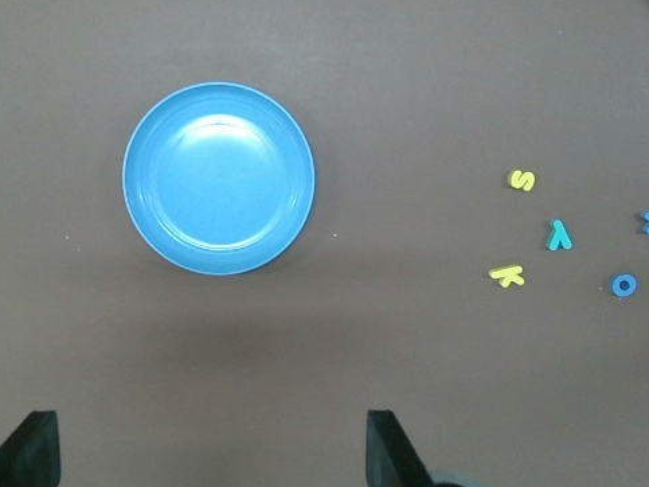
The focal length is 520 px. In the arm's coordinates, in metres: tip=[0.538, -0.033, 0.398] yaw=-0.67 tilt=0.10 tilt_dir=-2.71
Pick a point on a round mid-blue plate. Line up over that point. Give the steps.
Round mid-blue plate: at (218, 159)
Where the gripper would land: (255, 216)
Error right in the picture ≈ -0.038 m
Error up in the picture ≈ 0.061 m
Picture right, in the arm's axes = (cos(yaw), sin(yaw)) = (cos(-0.67), sin(-0.67)) = (0.784, -0.621)
Picture up, in the arm's axes = (-sin(yaw), cos(yaw)) = (0.621, 0.784)
Move = error right × picture right + error up × picture up = -0.038 × (0.784, -0.621) + 0.061 × (0.621, 0.784) = (0.008, 0.071) m
Goal = tip + move = (0.538, -0.033) + (0.008, 0.071) = (0.546, 0.038) m
Length of the move = √(0.008² + 0.071²) = 0.071 m
Lined up already (within 0.02 m)? 0.071 ≥ 0.02, so no
